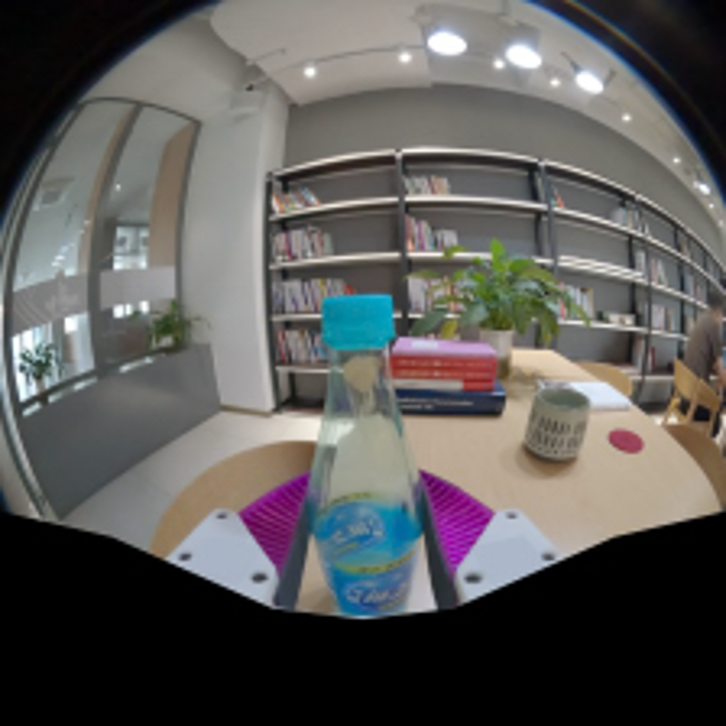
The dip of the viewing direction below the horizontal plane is 14 deg.
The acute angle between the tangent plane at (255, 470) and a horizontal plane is 50 deg.
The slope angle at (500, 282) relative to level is 30 deg.
